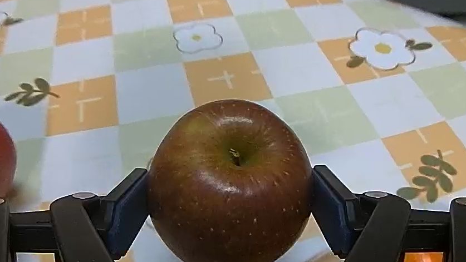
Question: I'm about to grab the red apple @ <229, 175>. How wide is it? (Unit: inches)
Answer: roughly 2.2 in

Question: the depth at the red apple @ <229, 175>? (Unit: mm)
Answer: roughly 119 mm

